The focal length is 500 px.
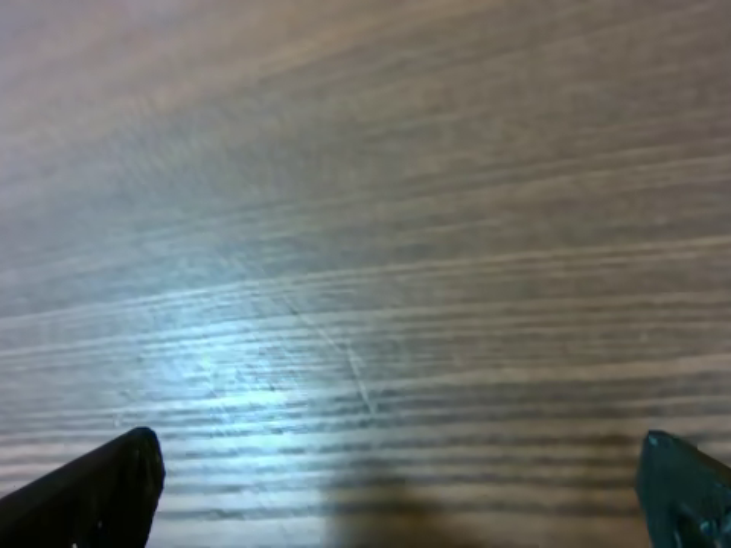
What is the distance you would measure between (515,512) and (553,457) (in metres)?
0.014

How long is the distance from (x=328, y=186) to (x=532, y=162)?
6.3cm

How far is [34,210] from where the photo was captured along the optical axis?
0.219 m

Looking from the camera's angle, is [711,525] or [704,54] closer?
[711,525]

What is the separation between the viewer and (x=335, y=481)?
123 millimetres

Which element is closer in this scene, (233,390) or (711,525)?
(711,525)

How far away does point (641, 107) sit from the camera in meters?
0.126

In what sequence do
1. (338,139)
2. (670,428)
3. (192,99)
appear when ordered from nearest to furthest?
(670,428) < (338,139) < (192,99)

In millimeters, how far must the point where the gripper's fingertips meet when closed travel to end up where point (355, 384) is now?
37

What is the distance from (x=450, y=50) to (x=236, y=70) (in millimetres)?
89

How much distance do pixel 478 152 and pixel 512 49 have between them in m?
0.038

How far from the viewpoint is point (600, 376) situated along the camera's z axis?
107mm

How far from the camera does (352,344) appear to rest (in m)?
0.135

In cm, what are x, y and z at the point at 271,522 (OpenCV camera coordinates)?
(-2.3, 6.3, 12.6)

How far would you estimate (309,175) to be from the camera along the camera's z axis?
6.45 inches

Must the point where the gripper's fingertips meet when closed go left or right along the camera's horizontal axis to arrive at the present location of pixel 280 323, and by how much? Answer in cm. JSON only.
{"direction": "left", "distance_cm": 3.1}

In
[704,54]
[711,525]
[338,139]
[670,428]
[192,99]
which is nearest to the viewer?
[711,525]

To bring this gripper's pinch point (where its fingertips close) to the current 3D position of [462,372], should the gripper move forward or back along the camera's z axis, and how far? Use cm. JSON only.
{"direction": "forward", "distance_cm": 2.5}

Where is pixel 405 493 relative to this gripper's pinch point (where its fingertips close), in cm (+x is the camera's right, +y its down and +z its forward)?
(0.3, 1.7, 2.0)

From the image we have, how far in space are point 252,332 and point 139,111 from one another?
0.126 metres

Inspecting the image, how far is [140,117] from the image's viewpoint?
0.214m

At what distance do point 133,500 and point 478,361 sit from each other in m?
0.077

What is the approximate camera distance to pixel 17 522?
6.4 cm

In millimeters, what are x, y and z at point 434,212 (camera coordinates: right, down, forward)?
(20, -18, 140)

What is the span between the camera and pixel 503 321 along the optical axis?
0.120m

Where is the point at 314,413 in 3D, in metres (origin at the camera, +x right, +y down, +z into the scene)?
(-0.013, 0.037, 0.132)

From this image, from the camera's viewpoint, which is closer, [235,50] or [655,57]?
[655,57]
